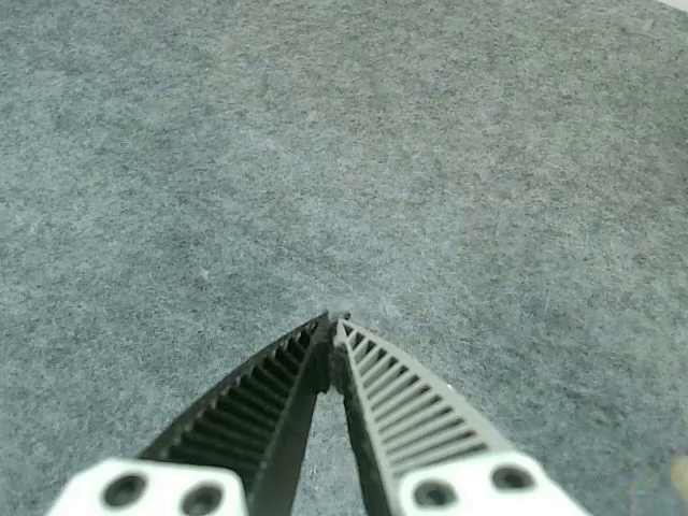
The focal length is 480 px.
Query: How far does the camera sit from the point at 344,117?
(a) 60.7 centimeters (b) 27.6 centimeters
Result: b
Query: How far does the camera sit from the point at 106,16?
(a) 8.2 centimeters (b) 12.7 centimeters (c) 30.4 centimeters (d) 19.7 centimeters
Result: c
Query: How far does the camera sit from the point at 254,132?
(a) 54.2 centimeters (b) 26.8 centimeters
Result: b
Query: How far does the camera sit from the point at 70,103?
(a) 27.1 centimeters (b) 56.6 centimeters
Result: a
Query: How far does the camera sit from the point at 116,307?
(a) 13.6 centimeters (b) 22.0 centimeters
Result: b
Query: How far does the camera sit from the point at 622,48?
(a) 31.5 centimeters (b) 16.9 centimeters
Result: a
